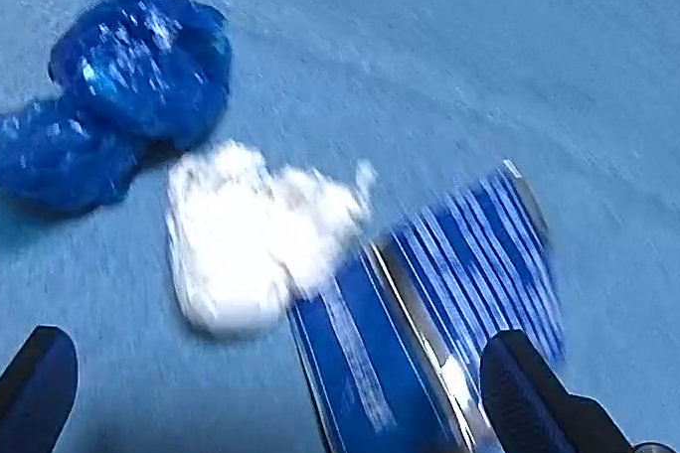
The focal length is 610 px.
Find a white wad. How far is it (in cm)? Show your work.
Location: (254, 241)
Edge pixels: (168, 230), (343, 258)
Apparent size = √((343 - 168)² + (258 - 230)²) = 177 px
Physical size ≈ 5.4 cm
Distance from the camera = focal length · physical size / apparent size = 610 · 5.4 / 177 = 18.6 cm
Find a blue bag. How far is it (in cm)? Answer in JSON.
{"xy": [124, 92], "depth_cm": 21.4}
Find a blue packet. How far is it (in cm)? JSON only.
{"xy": [423, 341], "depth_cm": 16.2}
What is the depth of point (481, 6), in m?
0.28
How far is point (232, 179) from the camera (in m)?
0.19
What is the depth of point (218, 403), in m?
0.18
